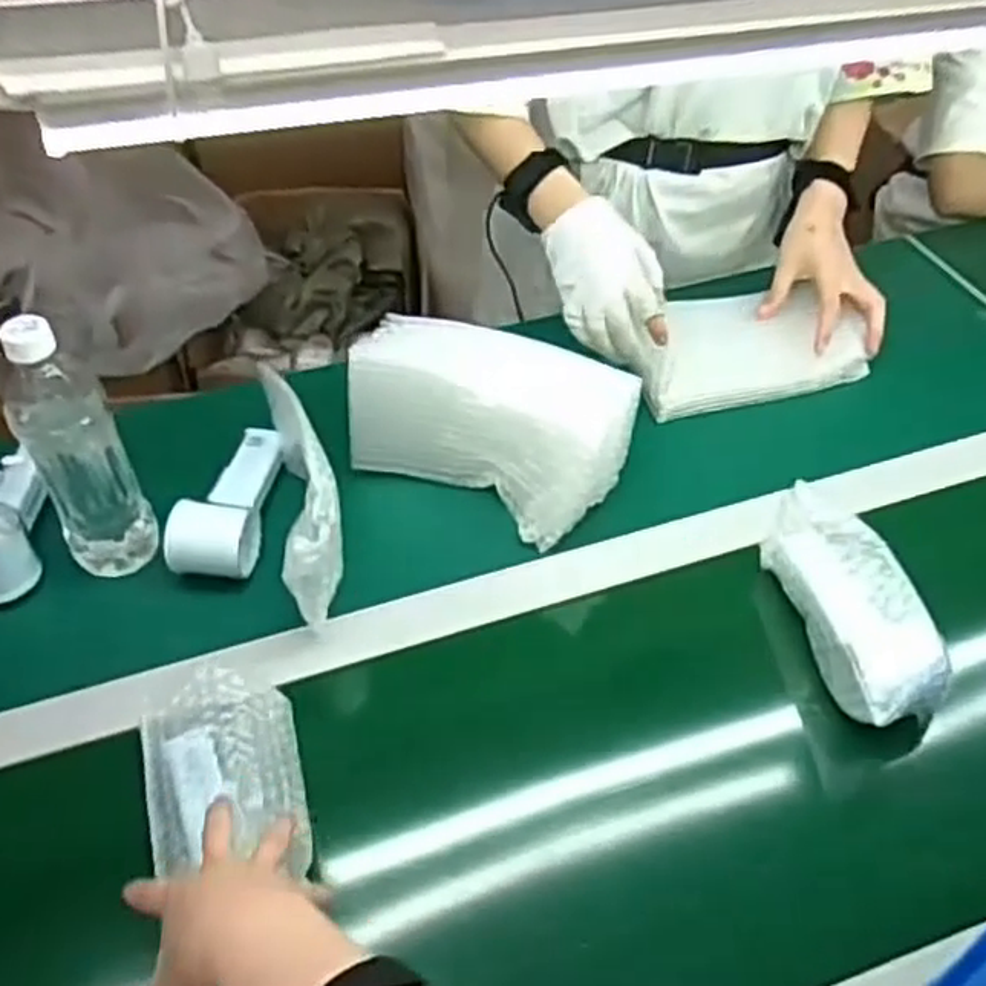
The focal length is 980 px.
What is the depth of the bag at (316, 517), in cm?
74.9
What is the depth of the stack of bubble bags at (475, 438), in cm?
78.0
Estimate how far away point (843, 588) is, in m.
0.672
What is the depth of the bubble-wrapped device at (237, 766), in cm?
62.0
